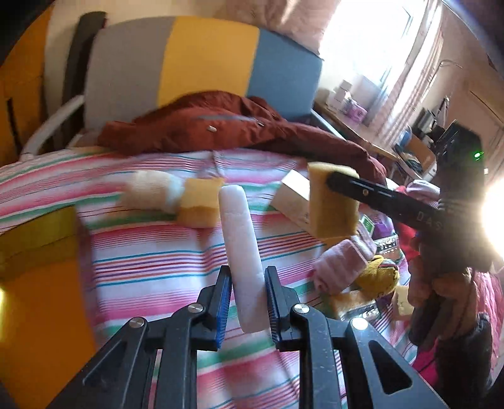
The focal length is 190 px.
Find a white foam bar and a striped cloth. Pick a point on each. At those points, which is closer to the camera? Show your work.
White foam bar: pixel (240, 242), depth ≈ 11.4 cm
Striped cloth: pixel (153, 264), depth ≈ 19.5 cm
Comparison: 11.4 < 19.5
Answer: white foam bar
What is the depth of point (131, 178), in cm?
20.9
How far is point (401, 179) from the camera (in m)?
1.376
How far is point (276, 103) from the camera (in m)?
0.772
